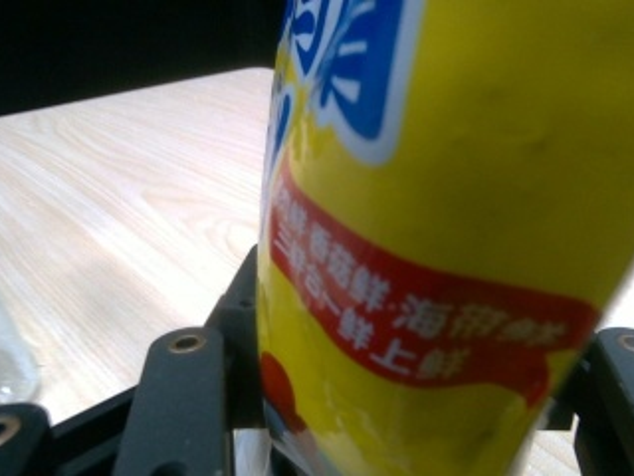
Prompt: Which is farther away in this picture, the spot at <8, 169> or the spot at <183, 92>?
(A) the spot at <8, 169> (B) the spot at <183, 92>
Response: B

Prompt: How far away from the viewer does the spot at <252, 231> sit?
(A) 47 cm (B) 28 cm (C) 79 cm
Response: B

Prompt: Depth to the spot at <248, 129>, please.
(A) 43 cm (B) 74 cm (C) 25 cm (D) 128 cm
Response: A

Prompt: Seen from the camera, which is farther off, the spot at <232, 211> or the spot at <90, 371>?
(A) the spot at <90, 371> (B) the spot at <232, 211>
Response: B

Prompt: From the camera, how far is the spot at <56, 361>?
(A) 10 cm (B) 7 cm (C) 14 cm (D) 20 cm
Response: D

